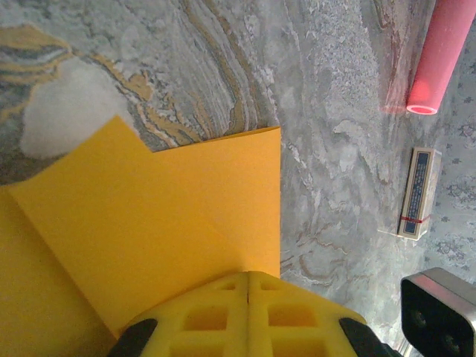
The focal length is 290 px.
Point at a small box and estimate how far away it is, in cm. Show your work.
Pixel: (425, 165)
Edges: (411, 238), (428, 148)
Apparent size = sqrt((428 - 411)^2 + (238 - 148)^2) = 92 px
True size ≈ 8.8 cm
Depth = focal length * true size / apparent size = 290 * 8.8 / 92 = 27.7 cm
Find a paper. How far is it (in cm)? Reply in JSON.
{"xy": [143, 226], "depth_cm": 6.3}
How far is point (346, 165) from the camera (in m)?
0.155
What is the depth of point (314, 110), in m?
0.119
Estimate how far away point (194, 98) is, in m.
0.071
